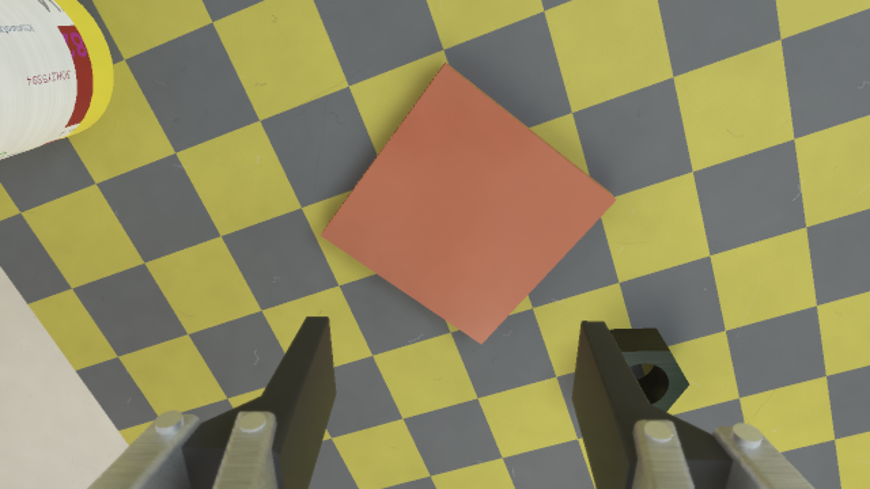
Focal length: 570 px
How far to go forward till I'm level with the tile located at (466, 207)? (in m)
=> 0.12 meters.
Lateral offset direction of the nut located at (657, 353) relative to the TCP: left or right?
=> Right.
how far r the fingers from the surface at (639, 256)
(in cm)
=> 16 centimeters.
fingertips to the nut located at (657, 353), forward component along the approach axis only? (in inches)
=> 4 inches.
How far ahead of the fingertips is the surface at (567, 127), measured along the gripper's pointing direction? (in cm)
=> 13 centimeters.
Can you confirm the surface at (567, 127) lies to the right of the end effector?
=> Yes.
